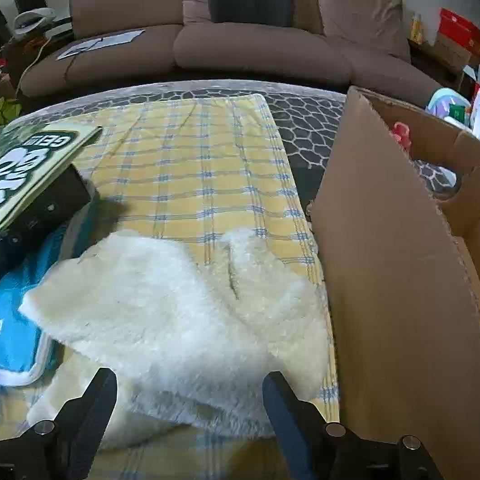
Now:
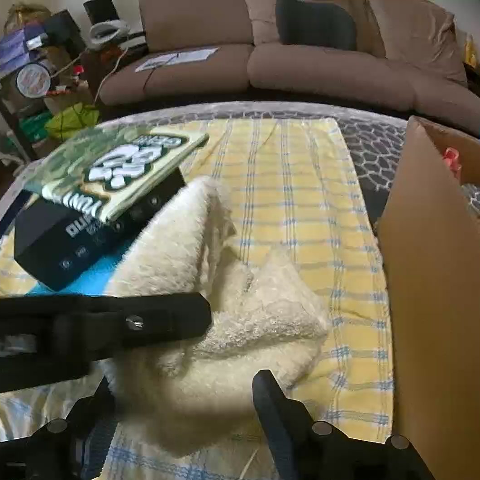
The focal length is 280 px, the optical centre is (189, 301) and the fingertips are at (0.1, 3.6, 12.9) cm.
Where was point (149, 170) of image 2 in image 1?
[30, 179]
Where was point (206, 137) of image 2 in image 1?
[98, 130]
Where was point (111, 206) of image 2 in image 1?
out of view
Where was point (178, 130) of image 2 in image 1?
[79, 123]
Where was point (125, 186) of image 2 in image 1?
[4, 202]
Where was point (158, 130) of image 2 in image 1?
[52, 127]
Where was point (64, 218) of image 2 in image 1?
out of view
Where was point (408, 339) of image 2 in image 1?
[351, 336]
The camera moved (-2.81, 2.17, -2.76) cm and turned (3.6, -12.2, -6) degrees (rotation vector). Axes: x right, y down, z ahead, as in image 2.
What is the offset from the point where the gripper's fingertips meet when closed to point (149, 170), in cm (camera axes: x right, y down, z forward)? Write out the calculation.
Same point in image 1: (30, 179)
Lens distortion: too large to triangulate
Estimated depth ≈ 19.6 cm
Right of the camera ≈ -3.0 cm
Down from the camera ≈ -10.0 cm
From the fingertips = (right, down, depth) − fingertips = (-3.0, -10.0, 19.6) − (0.1, 3.6, 12.9) = (-3.1, -13.6, 6.7) cm
Between the fingers? no
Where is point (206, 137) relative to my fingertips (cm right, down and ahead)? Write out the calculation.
Same point in image 1: (98, 130)
Lens distortion: too large to triangulate
Estimated depth ≈ 21.0 cm
Right of the camera ≈ 1.4 cm
Down from the camera ≈ -14.0 cm
From the fingertips = (right, down, depth) − fingertips = (1.4, -14.0, 21.0) − (0.1, 3.6, 12.9) = (1.3, -17.6, 8.1) cm
Between the fingers? no
